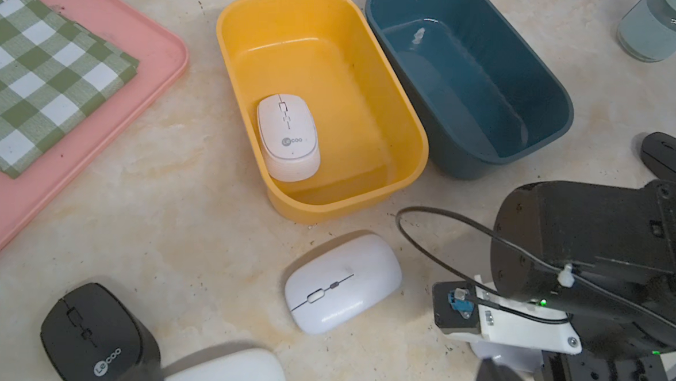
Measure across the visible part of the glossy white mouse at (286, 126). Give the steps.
Real span ≈ 9.1 cm
Edges: (281, 94), (296, 180)
Span in pixels = √((296 - 281)² + (180 - 94)²) = 87 px
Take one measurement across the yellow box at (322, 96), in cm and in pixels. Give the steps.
Real span ≈ 16.1 cm
Edges: (244, 123), (393, 73)
Span in pixels = √((393 - 244)² + (123 - 73)²) = 157 px
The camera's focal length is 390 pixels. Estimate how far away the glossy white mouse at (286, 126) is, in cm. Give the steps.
Depth = focal length × real span / span in pixels = 390 × 9.1 / 87 = 40.8 cm
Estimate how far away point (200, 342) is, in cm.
31.5
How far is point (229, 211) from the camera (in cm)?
36.7
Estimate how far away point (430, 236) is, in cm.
38.7
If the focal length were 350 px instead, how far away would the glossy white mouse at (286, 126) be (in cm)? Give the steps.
Depth = focal length × real span / span in pixels = 350 × 9.1 / 87 = 36.6 cm
